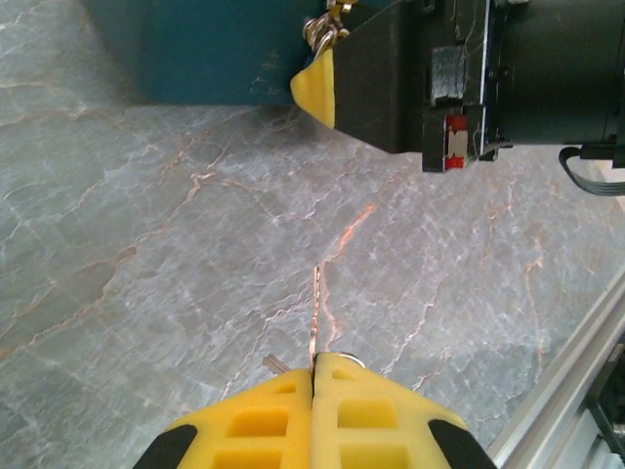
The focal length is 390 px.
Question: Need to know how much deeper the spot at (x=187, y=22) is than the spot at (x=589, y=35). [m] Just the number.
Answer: 0.054

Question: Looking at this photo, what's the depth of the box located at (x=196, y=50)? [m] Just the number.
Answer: 0.189

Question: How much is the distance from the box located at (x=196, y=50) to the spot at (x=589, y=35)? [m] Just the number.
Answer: 0.162

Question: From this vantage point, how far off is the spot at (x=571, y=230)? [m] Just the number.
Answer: 0.472

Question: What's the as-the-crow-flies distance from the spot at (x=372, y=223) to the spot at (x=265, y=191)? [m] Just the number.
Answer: 0.088

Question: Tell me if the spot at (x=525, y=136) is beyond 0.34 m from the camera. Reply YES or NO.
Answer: NO.

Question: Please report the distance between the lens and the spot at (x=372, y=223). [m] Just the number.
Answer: 0.286

